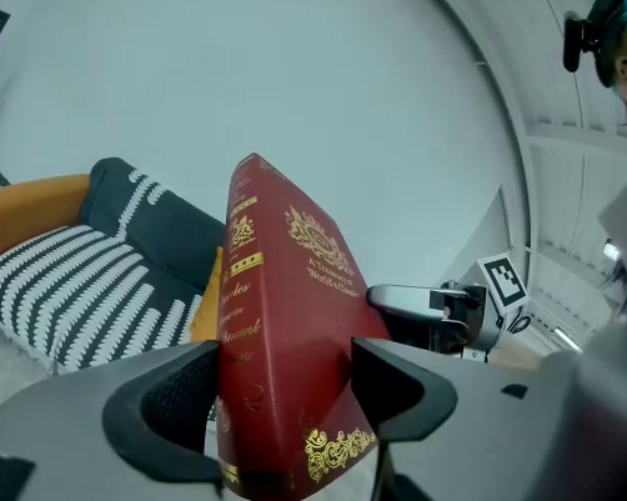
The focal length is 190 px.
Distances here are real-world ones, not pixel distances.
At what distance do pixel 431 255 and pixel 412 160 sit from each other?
382 mm

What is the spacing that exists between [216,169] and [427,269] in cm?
86.6

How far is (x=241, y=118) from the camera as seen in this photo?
0.436 m

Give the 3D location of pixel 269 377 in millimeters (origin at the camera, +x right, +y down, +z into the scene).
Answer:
(-19, 58, 75)

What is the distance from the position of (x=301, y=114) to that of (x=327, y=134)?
9.4 cm

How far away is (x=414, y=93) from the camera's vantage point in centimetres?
47.6

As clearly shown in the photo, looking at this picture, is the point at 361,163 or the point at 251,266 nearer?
the point at 251,266

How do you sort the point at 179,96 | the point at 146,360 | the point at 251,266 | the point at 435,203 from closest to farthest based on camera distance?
the point at 146,360
the point at 251,266
the point at 179,96
the point at 435,203

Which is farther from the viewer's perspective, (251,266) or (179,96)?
(179,96)

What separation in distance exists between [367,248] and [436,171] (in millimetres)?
369

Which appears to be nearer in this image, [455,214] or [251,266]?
[251,266]

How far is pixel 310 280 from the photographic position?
0.123 m

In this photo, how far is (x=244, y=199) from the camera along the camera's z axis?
123mm

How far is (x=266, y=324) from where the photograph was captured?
88mm

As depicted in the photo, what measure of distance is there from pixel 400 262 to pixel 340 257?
0.629m

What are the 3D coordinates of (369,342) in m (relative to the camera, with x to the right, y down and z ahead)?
(0.033, 0.054, 0.104)

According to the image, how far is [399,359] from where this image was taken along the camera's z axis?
3.20 inches

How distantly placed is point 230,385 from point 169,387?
0.034m

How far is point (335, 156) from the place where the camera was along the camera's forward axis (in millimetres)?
525

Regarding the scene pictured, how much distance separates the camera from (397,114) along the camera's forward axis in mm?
499

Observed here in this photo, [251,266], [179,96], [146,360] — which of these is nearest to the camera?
[146,360]

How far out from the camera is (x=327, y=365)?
0.339ft

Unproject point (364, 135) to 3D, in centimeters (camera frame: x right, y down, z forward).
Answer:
(15.9, -34.2, 51.3)
